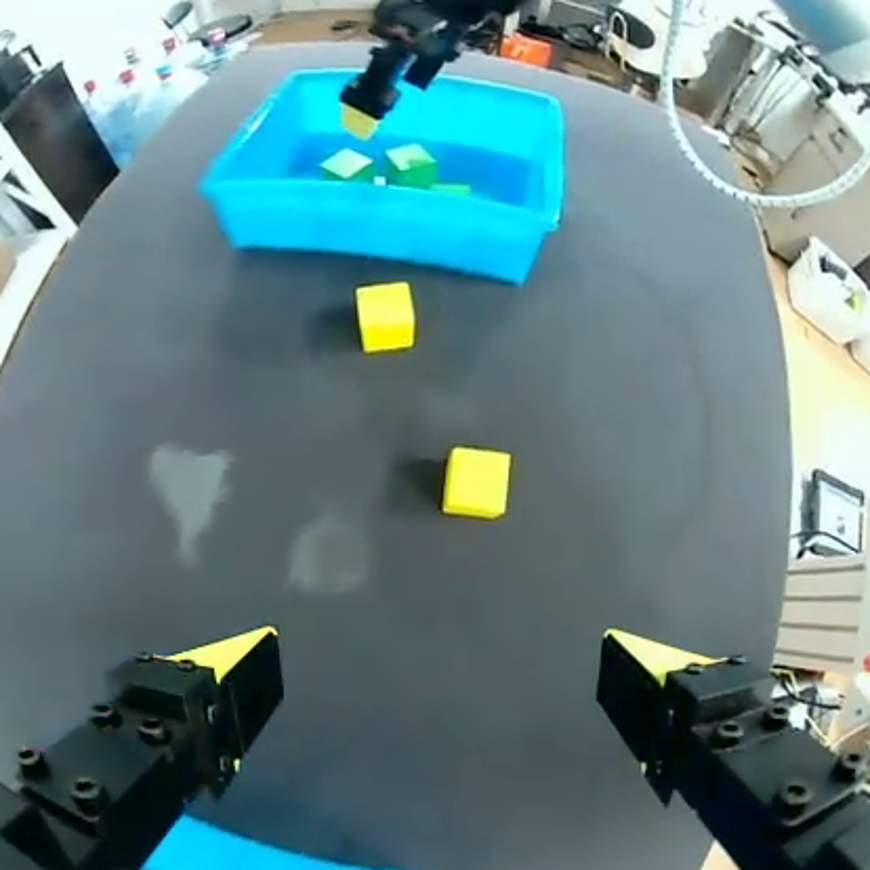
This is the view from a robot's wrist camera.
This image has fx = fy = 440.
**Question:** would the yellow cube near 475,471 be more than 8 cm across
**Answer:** no

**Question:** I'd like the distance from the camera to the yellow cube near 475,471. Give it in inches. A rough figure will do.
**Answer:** 9 in

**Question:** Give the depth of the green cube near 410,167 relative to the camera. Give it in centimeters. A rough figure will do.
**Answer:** 26 cm

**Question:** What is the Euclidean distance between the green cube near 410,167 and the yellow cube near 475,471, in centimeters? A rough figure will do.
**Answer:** 23 cm

